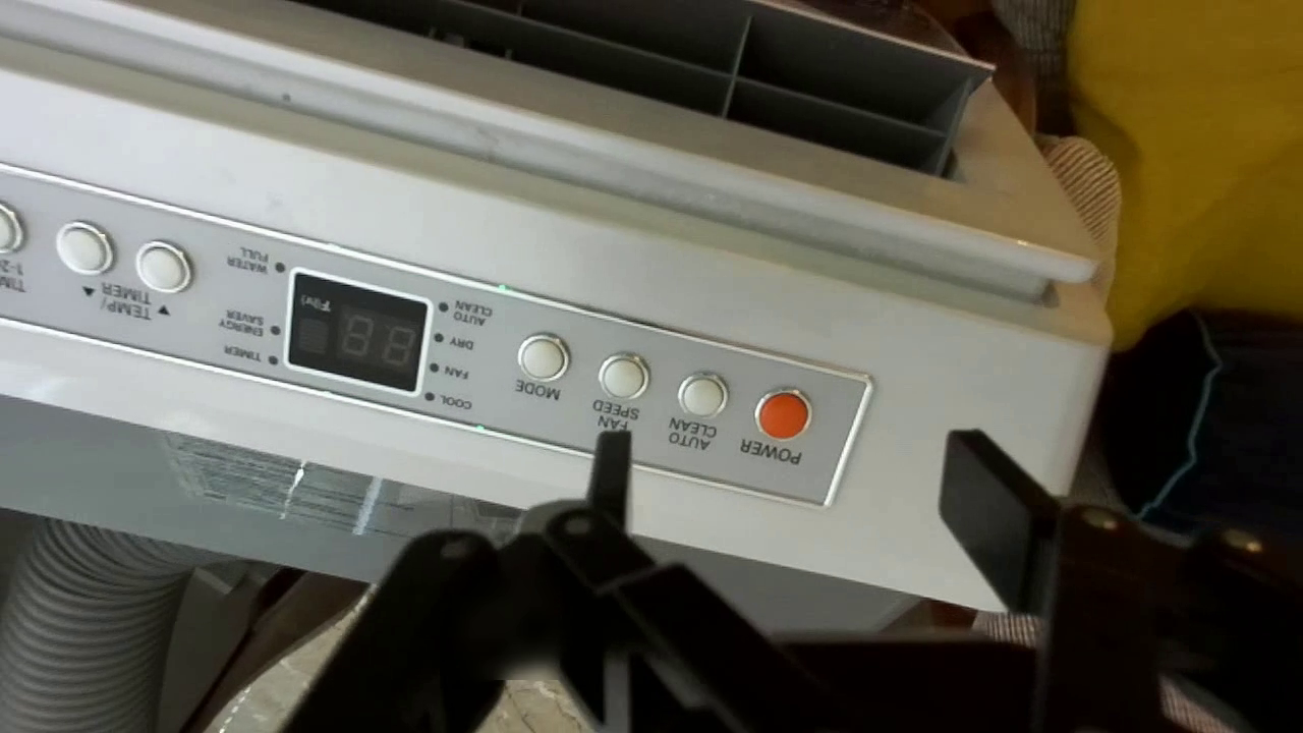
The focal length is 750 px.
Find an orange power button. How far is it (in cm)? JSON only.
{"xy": [784, 416], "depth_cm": 23.7}
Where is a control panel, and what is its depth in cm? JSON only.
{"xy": [689, 344], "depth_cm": 23.0}
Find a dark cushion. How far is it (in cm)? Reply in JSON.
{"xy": [1253, 407], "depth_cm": 48.9}
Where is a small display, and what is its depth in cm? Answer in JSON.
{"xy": [356, 331], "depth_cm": 22.8}
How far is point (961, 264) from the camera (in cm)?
23.4
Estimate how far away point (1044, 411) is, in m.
0.238
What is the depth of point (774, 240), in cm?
23.0
